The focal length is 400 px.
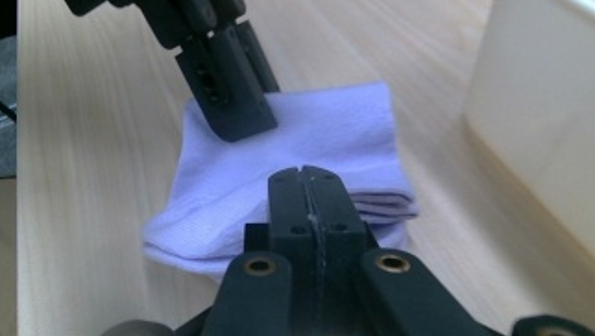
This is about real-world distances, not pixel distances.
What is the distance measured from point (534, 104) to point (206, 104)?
11.4 cm

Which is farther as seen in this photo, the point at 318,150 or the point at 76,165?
the point at 76,165

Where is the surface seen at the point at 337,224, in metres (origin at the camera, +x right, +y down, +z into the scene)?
(0.007, 0.010, 0.069)

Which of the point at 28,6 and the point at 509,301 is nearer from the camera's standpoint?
the point at 509,301

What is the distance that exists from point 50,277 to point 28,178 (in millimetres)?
61

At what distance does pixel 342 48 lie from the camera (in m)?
0.230

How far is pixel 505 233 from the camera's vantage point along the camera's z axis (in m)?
0.156

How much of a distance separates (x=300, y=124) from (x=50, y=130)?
14.6cm

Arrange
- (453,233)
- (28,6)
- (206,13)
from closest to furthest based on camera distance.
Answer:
(206,13) < (453,233) < (28,6)

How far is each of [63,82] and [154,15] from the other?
0.479 feet

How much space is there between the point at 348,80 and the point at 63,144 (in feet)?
0.499

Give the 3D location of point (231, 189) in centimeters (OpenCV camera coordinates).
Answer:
(-2.4, 0.8, 14.1)

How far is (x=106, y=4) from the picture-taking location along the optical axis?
0.285 metres

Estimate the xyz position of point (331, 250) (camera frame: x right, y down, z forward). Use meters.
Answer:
(0.005, 0.013, 0.066)

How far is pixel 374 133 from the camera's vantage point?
0.141 m

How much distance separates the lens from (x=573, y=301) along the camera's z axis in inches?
5.49

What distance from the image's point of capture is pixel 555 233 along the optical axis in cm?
15.5

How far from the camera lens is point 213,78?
142mm

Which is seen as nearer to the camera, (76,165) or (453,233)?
(453,233)

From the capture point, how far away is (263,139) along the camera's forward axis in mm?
150

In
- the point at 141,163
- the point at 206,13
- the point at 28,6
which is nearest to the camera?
the point at 206,13

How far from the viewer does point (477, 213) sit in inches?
6.36

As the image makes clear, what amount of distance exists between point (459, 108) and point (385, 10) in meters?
0.089
